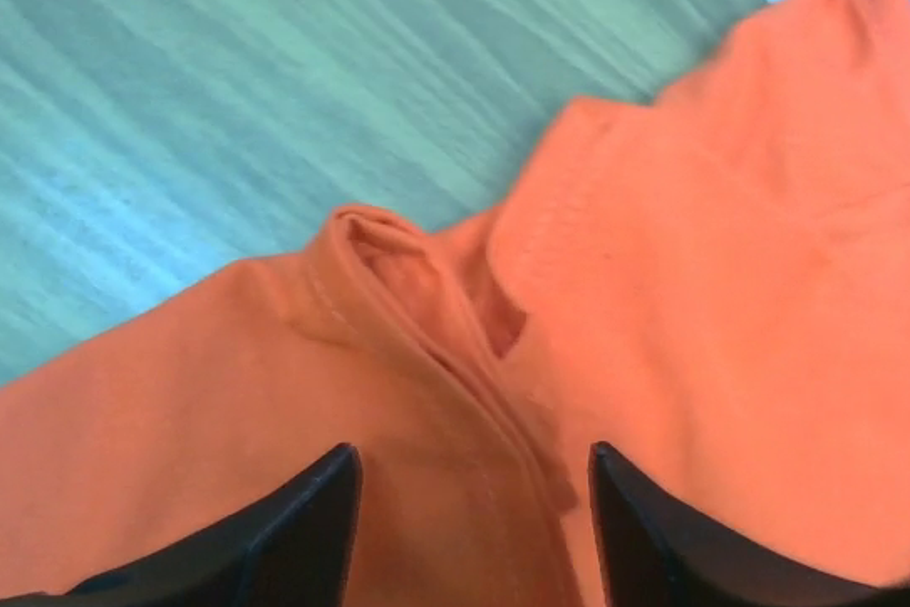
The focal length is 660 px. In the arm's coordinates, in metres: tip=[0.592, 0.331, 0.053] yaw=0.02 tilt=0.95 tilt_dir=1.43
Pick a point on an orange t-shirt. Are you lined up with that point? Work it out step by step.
Orange t-shirt: at (718, 275)
Where the gripper would land if it went straight down: (469, 457)
Error right in the picture ≈ 0.069 m
Error up in the picture ≈ 0.046 m
Picture right, in the arm's axes = (cos(yaw), sin(yaw)) = (cos(0.02), sin(0.02)) = (1.000, 0.020)
Picture up, in the arm's axes = (-sin(yaw), cos(yaw)) = (-0.020, 1.000)
Move = error right × picture right + error up × picture up = 0.069 × (1.000, 0.020) + 0.046 × (-0.020, 1.000) = (0.068, 0.047) m
Goal = tip + move = (0.592, 0.331) + (0.068, 0.047) = (0.660, 0.378) m
Distance to move = √(0.068² + 0.047²) = 0.083 m
Lined up (within 0.02 m)? 0.083 ≥ 0.02, so no
